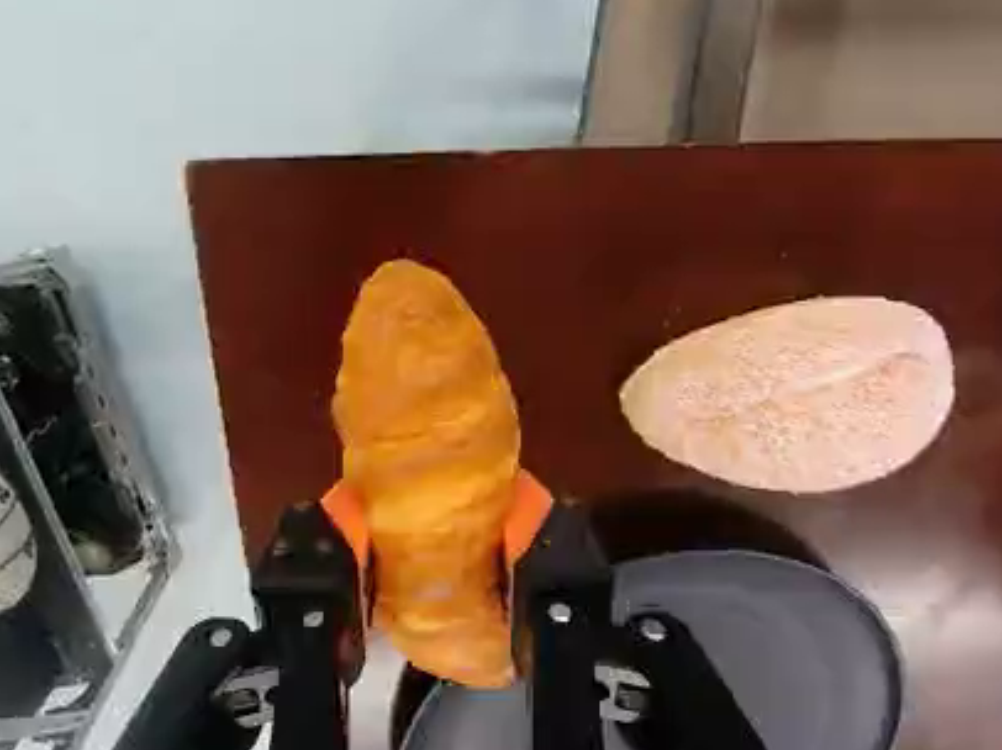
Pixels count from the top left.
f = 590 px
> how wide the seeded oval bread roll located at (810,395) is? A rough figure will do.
0.06 m or so.
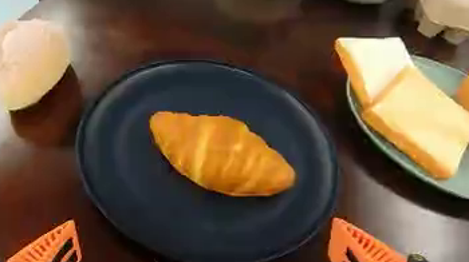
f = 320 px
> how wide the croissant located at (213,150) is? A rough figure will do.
0.07 m or so.
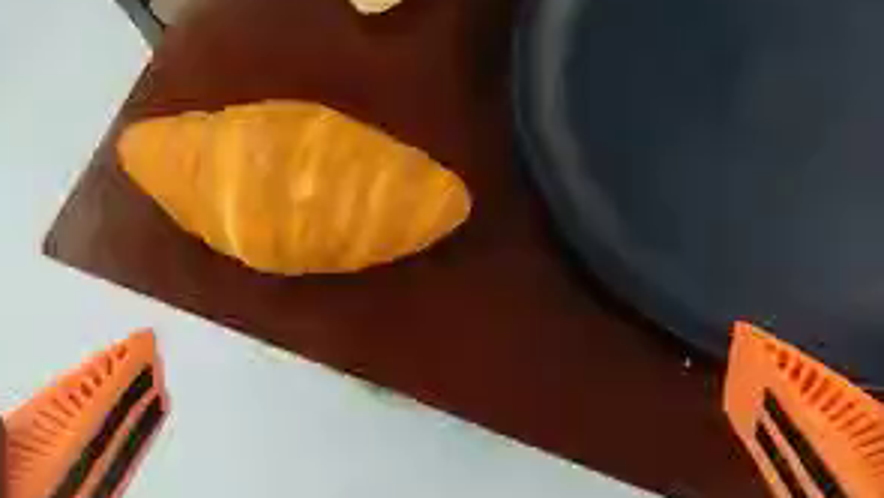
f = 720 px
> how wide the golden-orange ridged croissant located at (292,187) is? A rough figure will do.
0.06 m or so.
